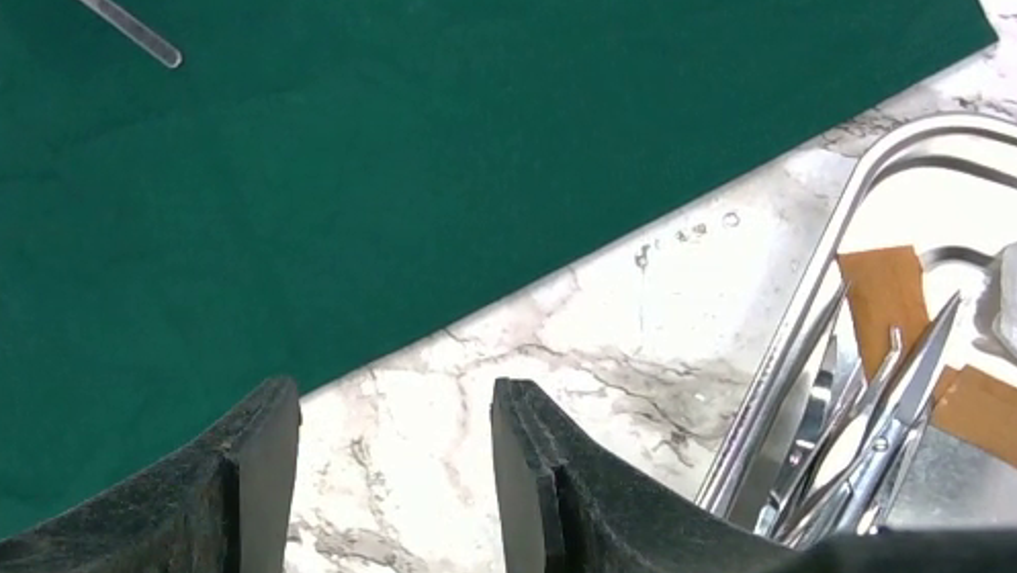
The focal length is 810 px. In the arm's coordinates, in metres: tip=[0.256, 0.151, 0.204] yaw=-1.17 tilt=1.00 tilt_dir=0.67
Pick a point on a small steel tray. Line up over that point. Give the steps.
Small steel tray: at (956, 187)
Spot straight below the gripper: (582, 364)
Error right in the image ≈ 0.133 m
Error up in the image ≈ 0.062 m
Image right, in the arm's axes = (cos(yaw), sin(yaw)) = (cos(-1.17), sin(-1.17)) = (0.390, -0.921)
Image up, in the arm's axes = (-sin(yaw), cos(yaw)) = (0.921, 0.390)
Move = error right × image right + error up × image up = 0.133 × (0.390, -0.921) + 0.062 × (0.921, 0.390) = (0.109, -0.098) m
Target = tip + move = (0.256, 0.151) + (0.109, -0.098) = (0.365, 0.053) m
Length of the move = √(0.109² + (-0.098)²) = 0.147 m
Lined up before the move (within 0.02 m)? 0.147 ≥ 0.02, so no
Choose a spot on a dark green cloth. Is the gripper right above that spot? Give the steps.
Dark green cloth: at (483, 31)
Spot straight below the gripper: (582, 364)
Error right in the image ≈ -0.037 m
Error up in the image ≈ 0.140 m
Image right, in the arm's axes = (cos(yaw), sin(yaw)) = (cos(-1.17), sin(-1.17)) = (0.390, -0.921)
Image up, in the arm's axes = (-sin(yaw), cos(yaw)) = (0.921, 0.390)
Move = error right × image right + error up × image up = -0.037 × (0.390, -0.921) + 0.140 × (0.921, 0.390) = (0.115, 0.089) m
Target = tip + move = (0.256, 0.151) + (0.115, 0.089) = (0.371, 0.240) m
Length of the move = √(0.115² + 0.089²) = 0.145 m
Lined up (within 0.02 m)? 0.145 ≥ 0.02, so no
